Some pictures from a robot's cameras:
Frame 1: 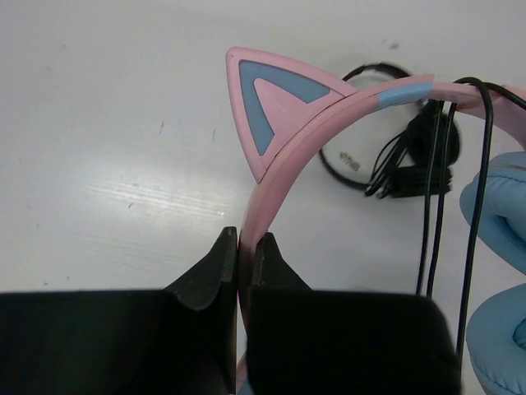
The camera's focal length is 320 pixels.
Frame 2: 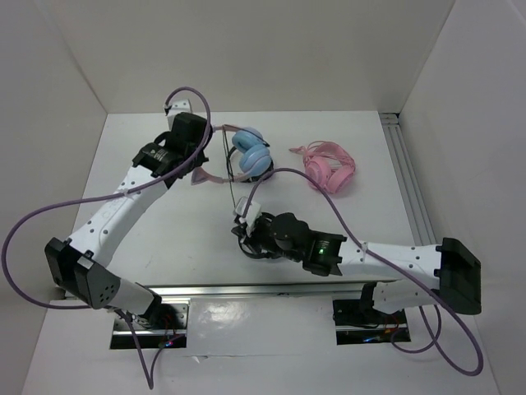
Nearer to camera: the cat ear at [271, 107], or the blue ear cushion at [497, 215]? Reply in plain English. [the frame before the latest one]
The cat ear, it seems.

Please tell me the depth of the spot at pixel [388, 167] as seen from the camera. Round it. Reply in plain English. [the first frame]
About 15 in.

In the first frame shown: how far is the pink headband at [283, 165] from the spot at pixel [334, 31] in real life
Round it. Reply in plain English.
15 in

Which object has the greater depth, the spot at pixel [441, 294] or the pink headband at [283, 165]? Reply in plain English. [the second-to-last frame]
The spot at pixel [441, 294] lies farther out.

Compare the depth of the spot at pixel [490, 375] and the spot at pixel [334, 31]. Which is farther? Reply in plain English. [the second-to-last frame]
The spot at pixel [334, 31].

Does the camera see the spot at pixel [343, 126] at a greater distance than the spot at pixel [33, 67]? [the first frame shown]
No

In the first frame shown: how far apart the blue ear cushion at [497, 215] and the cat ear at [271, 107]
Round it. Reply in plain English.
Approximately 5 in.

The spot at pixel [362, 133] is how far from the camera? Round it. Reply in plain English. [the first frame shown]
16 in, roughly.

